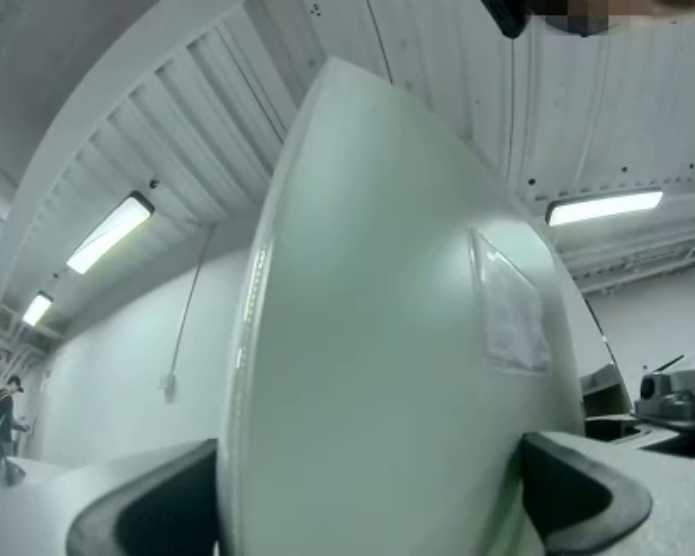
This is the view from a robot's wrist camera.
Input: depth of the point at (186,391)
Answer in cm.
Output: 118.1 centimetres
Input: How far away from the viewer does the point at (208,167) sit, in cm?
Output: 167.5 centimetres
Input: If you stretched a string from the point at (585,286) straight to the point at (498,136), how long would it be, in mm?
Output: 2988 millimetres
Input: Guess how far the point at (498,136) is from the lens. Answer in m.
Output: 1.565 metres
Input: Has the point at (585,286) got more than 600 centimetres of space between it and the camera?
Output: no
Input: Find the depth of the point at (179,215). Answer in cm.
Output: 191.8 centimetres
